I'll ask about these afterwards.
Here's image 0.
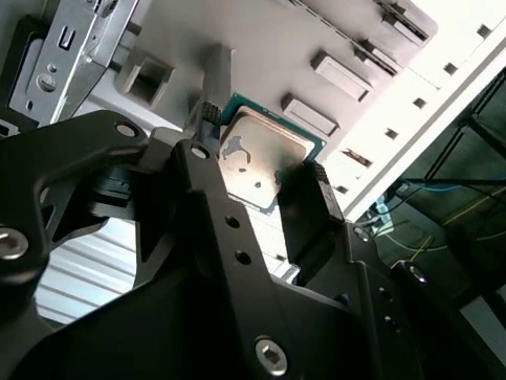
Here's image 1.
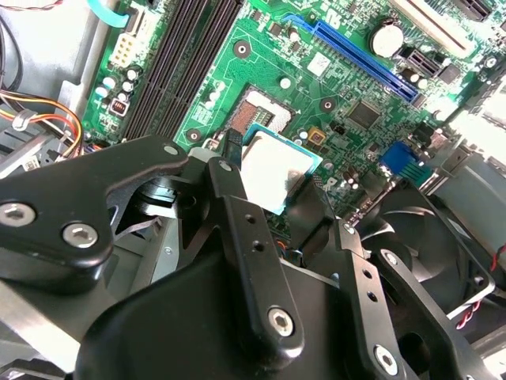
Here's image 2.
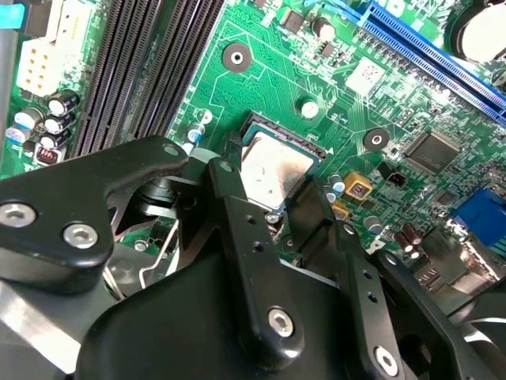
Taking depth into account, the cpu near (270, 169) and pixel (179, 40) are 0.066 meters apart.
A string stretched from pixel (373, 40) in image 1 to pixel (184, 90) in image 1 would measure 0.133 meters.
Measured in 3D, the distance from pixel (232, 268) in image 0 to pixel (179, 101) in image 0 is 0.334 meters.
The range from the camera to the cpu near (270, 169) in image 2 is 0.148 meters.
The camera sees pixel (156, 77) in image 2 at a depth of 0.128 meters.
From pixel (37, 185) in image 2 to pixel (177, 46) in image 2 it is 0.078 meters.
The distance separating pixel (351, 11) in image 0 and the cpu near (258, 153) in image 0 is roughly 0.262 meters.
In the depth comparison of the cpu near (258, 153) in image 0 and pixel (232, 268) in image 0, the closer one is pixel (232, 268) in image 0.
